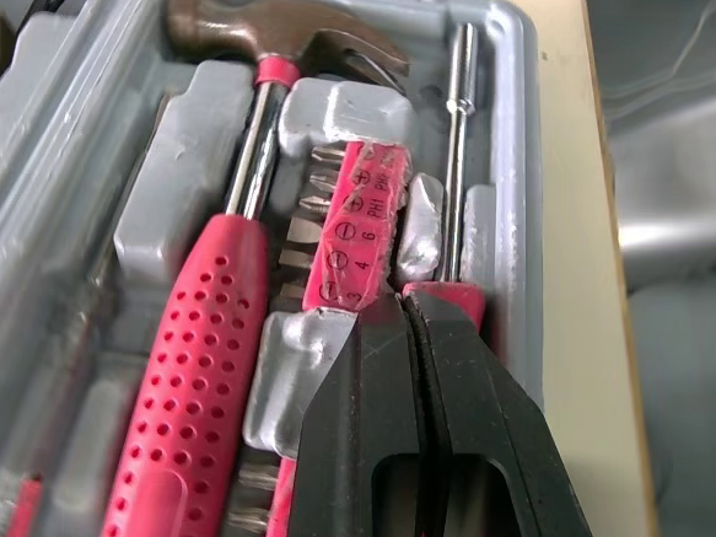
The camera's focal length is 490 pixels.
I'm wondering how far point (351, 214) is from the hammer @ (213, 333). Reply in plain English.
~4.1 centimeters
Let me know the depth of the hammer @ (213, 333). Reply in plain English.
I'd estimate 10.1 centimeters.
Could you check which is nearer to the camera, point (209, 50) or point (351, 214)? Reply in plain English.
Point (351, 214) is nearer.
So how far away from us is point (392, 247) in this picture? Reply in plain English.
It's about 11.5 centimeters away.
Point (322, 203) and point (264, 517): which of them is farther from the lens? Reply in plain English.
Point (322, 203).
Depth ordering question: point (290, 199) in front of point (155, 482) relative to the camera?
no
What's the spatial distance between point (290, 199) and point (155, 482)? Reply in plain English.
~7.0 centimeters
